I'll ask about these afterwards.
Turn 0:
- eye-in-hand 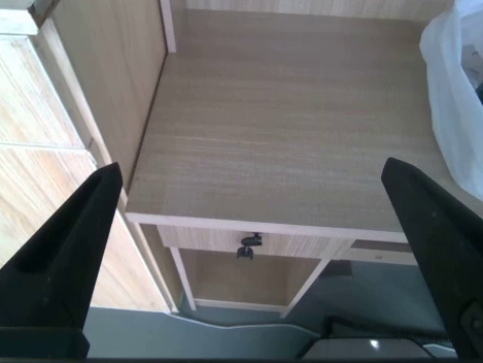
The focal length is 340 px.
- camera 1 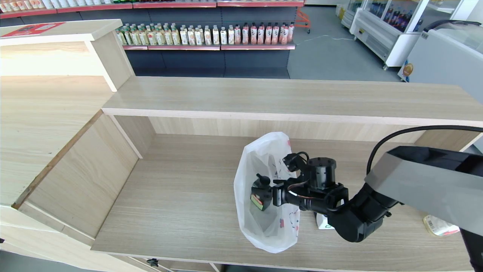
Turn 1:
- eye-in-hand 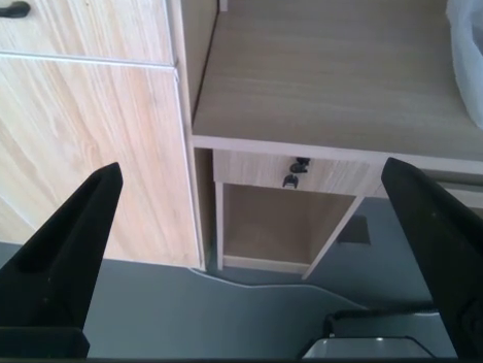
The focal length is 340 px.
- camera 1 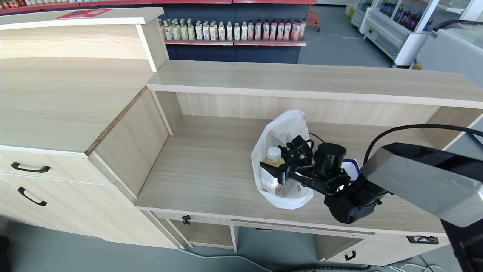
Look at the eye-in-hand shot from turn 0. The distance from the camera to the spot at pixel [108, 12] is 13.5 inches.
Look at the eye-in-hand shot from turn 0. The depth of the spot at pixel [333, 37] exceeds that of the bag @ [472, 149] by 9.3 inches.
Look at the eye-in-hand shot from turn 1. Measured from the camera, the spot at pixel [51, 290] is 3.1 inches away.
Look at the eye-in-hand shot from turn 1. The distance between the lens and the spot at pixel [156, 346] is 38.3 inches.
